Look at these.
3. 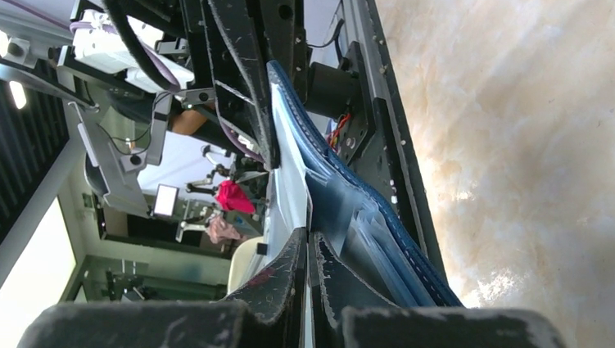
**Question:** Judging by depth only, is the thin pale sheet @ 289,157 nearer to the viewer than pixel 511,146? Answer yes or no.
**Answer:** Yes

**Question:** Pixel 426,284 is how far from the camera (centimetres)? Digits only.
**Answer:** 10.1

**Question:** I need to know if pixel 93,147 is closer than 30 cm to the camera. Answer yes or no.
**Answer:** No

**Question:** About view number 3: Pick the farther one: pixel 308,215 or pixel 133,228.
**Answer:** pixel 133,228

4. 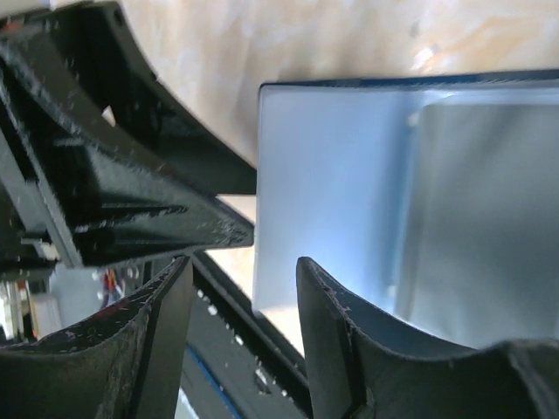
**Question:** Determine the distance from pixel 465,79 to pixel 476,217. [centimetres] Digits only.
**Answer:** 5.0

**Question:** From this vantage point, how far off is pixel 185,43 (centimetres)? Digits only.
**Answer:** 26.2

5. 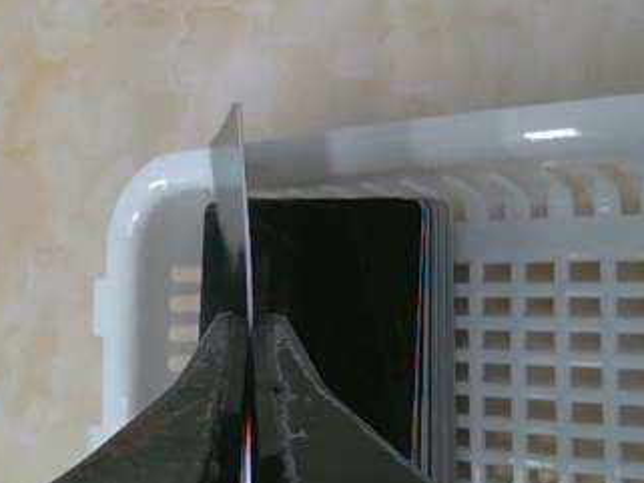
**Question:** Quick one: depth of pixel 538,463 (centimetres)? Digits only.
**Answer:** 18.9

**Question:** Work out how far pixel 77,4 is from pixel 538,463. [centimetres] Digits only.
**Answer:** 19.6

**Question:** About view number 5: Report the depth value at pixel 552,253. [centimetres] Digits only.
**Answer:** 19.0

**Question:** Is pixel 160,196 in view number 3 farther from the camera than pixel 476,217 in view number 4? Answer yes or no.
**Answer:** Yes

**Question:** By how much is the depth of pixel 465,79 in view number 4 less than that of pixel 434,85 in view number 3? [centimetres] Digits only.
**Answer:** 15.1

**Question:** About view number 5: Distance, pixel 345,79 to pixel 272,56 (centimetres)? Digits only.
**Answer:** 2.5

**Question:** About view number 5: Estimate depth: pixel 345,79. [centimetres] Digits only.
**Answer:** 22.3

